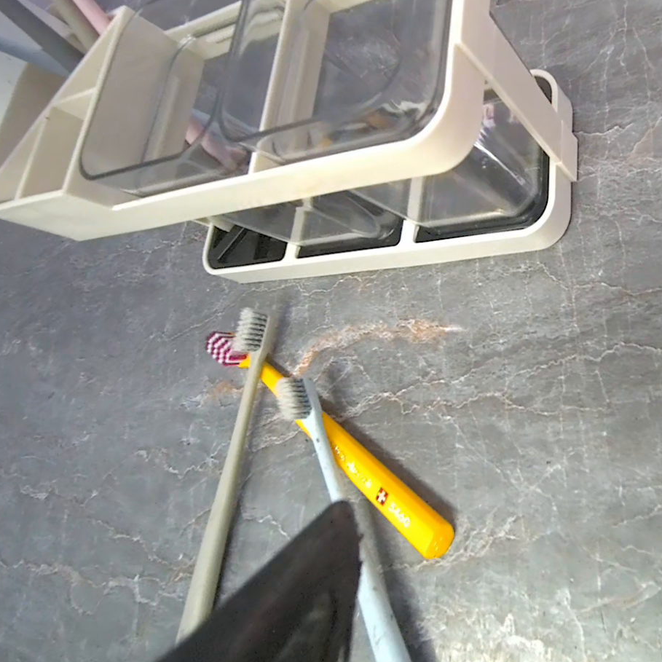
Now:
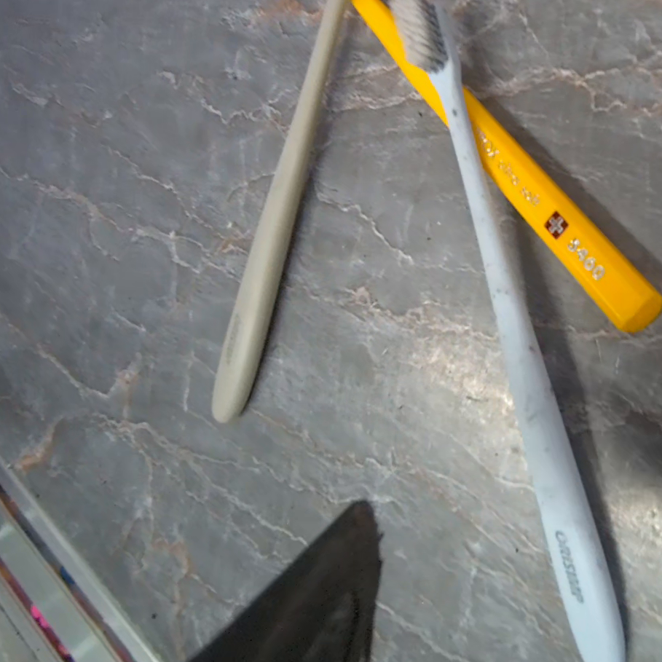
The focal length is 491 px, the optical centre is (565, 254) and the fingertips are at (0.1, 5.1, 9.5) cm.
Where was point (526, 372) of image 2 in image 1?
[370, 608]
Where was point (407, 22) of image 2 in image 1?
[284, 395]
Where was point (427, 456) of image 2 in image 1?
out of view
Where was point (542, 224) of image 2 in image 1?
[374, 498]
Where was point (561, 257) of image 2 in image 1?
[388, 517]
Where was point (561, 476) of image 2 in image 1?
out of view
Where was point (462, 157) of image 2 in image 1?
[324, 467]
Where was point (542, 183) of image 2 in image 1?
[373, 471]
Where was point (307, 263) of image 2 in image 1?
[236, 571]
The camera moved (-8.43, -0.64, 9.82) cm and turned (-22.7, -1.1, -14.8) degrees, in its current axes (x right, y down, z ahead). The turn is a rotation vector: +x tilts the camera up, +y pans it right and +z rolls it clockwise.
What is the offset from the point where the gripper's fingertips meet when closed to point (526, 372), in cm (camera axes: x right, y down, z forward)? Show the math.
Same point in image 1: (370, 608)
Lens distortion: small
Without the rotation = (370, 608) rotated by (22.7, 1.1, 14.8) degrees = (361, 321)
Parallax in x = 361 - 526 = -165 px
Pixels from centre = 361 - 565 = -204 px
Depth = (focal length × move right - pixels from centre × move ahead) / parallax = (491 × (-8.43) - (-204) × 9.82) / (-165) = (-4139.13 - (-2003.28)) / (-165) = -2135.85 / (-165) = 12.9 cm
Right of the camera ≈ -1.0 cm
Down from the camera ≈ 2.9 cm
From the fingertips = (right, down, depth) - fingertips = (-1.0, 2.9, 12.9) - (0.1, 5.1, 9.5) = (-1.1, -2.2, 3.4) cm
Between the fingers? no
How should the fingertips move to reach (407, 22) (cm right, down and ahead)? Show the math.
Same point in image 1: (284, 395)
Lens distortion: small
Without the rotation = (284, 395) rotated by (22.7, 1.1, 14.8) degrees = (296, 124)
Parallax in x = 296 - 407 = -111 px
Pixels from centre = 296 - 565 = -269 px
Depth = (focal length × move right - pixels from centre × move ahead) / parallax = (491 × (-8.43) - (-269) × 9.82) / (-111) = (-4139.13 - (-2641.58)) / (-111) = -1497.55 / (-111) = 13.5 cm
Right of the camera ≈ -4.4 cm
Down from the camera ≈ -6.0 cm
From the fingertips = (right, down, depth) - fingertips = (-4.4, -6.0, 13.5) - (0.1, 5.1, 9.5) = (-4.5, -11.1, 4.0) cm
Between the fingers? no
